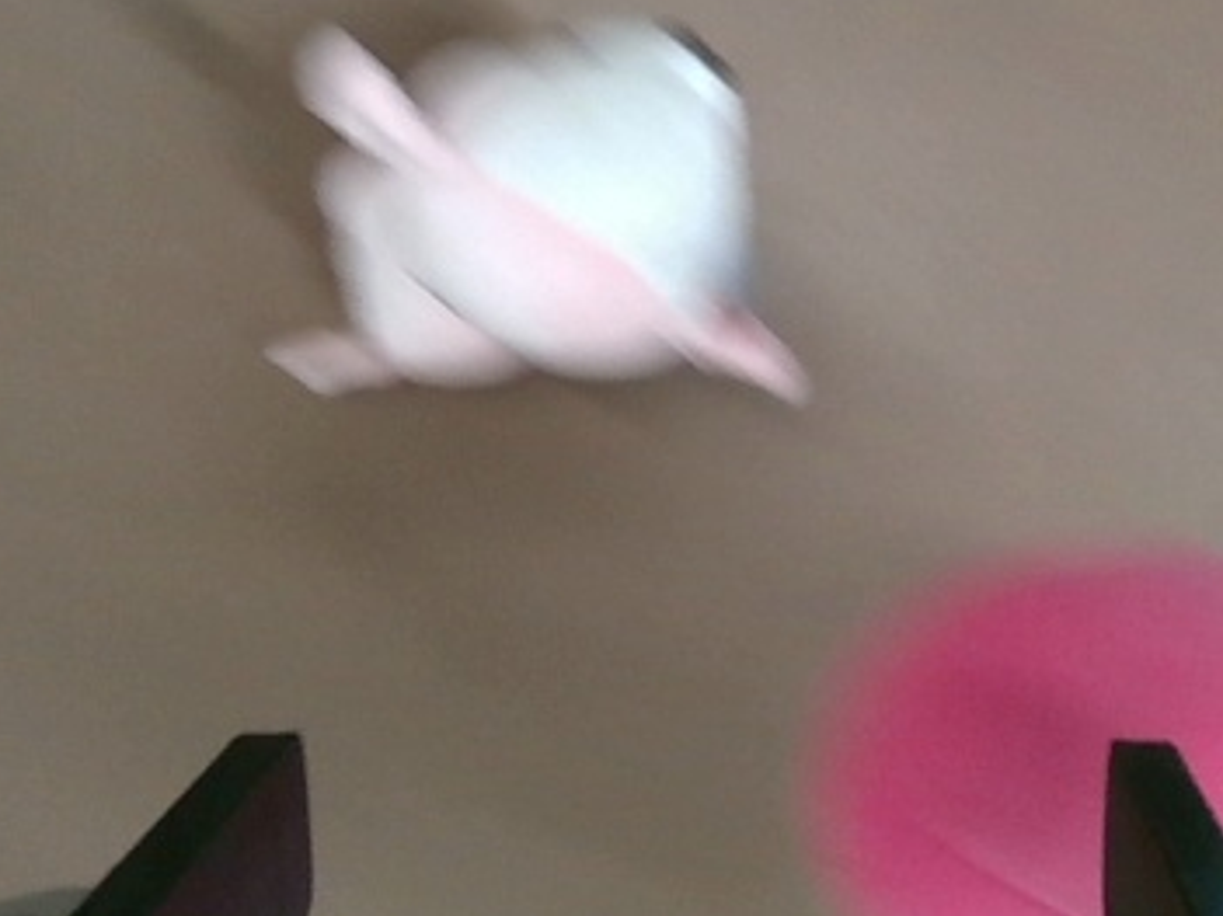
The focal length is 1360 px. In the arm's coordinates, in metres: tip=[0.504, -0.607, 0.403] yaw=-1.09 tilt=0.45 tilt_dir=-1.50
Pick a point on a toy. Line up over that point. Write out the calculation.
Toy: pixel (538, 207)
Where the gripper would land: (347, 237)
Offset right in the image: about 0.040 m
Offset up in the image: about 0.031 m
Image right, in the arm's axes = (cos(yaw), sin(yaw)) = (cos(-1.09), sin(-1.09)) = (0.462, -0.887)
Image up, in the arm's axes = (-sin(yaw), cos(yaw)) = (0.887, 0.462)
Move = offset right * image right + offset up * image up = 0.040 * (0.462, -0.887) + 0.031 * (0.887, 0.462) = (0.046, -0.021) m
Target = tip + move = (0.504, -0.607) + (0.046, -0.021) = (0.550, -0.628) m
Distance to move = sqrt(0.046^2 + (-0.021)^2) = 0.051 m
Lined up before the move (within 0.02 m)? 0.051 >= 0.02, so no
